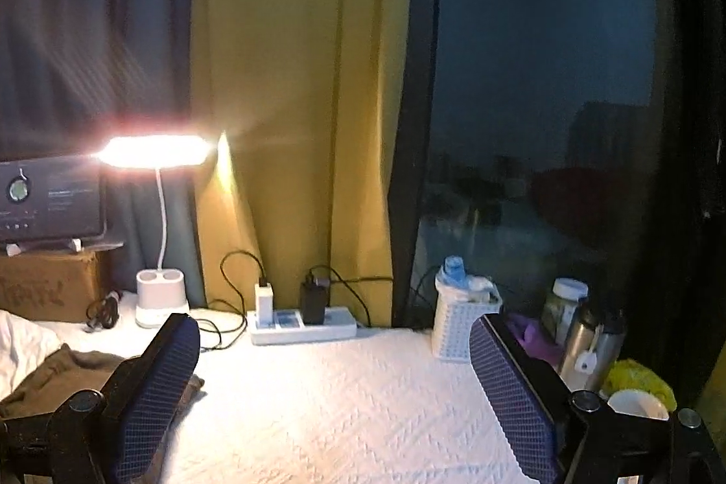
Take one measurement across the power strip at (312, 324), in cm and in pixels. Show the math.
True size ≈ 18.3 cm
Edges: (249, 328), (355, 322)
Size in the image = √((355 - 249)² + (328 - 322)²) = 106 px
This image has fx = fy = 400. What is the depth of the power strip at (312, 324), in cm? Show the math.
Depth = focal length · true size / size in the image = 400 · 18.3 / 106 = 69.1 cm
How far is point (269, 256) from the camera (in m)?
0.673
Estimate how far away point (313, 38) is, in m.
0.556
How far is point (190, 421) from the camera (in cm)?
44.4
